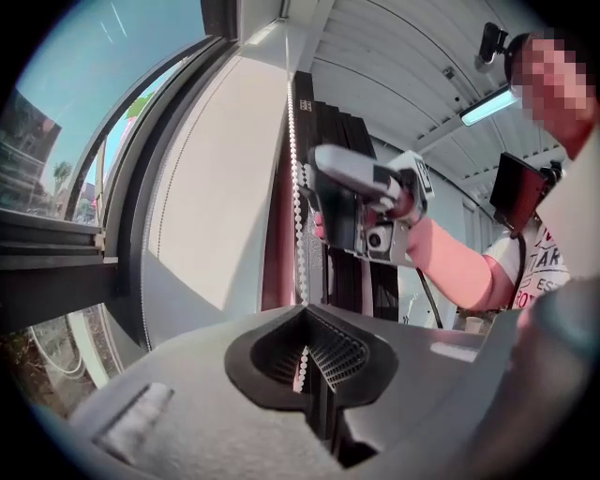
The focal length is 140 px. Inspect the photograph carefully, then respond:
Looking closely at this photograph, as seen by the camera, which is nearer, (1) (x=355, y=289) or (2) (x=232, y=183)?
(2) (x=232, y=183)

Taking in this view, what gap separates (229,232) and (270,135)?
0.218 m

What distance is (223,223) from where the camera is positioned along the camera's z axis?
0.229 meters

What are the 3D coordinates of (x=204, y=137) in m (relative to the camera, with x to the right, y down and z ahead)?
(-0.203, -0.214, 0.229)

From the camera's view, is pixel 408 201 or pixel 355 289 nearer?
pixel 408 201

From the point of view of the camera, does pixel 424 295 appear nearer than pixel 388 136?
Yes

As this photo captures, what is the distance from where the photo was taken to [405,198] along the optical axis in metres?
0.143

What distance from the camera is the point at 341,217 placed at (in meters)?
0.171

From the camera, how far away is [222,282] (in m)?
0.222

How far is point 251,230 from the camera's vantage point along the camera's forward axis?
23.8cm

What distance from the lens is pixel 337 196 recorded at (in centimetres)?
16.2

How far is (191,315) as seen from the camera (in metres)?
0.204

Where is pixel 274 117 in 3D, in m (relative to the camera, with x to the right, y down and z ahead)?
(-0.060, -0.276, 0.263)

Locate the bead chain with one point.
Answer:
[298,217]

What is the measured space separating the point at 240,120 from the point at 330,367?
42.2 centimetres

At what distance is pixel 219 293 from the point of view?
0.718 ft

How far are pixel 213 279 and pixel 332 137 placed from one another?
0.588 meters

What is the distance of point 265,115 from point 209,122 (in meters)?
0.130
